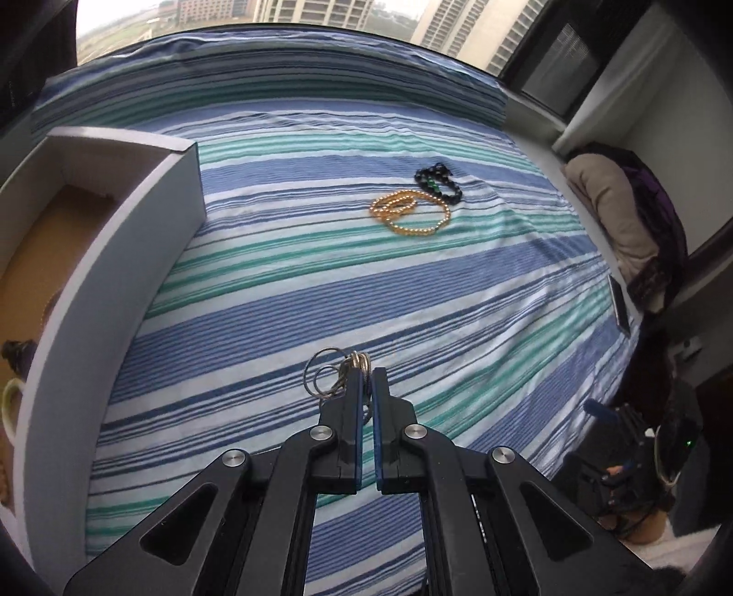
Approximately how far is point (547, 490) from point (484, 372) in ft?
0.829

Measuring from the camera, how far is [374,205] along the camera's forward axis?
1.130 ft

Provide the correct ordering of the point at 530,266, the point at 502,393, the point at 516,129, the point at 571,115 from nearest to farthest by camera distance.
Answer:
the point at 502,393, the point at 530,266, the point at 516,129, the point at 571,115

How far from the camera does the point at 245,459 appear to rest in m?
0.064

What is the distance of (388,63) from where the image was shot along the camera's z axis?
1.457 feet

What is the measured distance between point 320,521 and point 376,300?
8.52 inches

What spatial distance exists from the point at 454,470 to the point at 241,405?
0.194 metres

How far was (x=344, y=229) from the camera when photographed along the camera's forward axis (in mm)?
315

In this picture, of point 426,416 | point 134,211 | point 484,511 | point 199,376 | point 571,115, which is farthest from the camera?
point 571,115

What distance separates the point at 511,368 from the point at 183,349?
0.347 meters

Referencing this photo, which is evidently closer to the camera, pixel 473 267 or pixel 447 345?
pixel 447 345

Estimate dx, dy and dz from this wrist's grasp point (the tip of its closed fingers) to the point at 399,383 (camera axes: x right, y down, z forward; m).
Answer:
(0.033, 0.039, 0.125)

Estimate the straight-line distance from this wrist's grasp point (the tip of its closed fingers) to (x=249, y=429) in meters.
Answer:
0.132

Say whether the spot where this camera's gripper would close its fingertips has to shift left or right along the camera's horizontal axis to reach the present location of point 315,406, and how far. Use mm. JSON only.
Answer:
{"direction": "left", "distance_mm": 41}

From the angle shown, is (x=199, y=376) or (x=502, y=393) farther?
(x=502, y=393)

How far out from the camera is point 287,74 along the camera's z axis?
392 mm

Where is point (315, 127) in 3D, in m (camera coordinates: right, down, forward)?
(-0.080, -0.288, 0.395)

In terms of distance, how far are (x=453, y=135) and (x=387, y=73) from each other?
20.5 cm

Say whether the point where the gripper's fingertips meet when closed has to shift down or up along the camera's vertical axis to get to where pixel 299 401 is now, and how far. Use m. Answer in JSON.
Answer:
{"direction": "down", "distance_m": 0.047}

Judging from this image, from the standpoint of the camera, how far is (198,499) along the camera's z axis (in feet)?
0.162

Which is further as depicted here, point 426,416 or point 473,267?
point 473,267

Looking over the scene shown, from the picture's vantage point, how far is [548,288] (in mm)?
387

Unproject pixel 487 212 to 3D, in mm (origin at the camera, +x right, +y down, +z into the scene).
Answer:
(205, -151, 424)

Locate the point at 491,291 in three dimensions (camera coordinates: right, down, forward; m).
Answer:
(0.166, -0.015, 0.343)

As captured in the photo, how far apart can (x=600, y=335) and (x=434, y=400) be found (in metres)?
0.414

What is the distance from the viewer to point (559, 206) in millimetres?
573

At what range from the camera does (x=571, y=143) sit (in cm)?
80.2
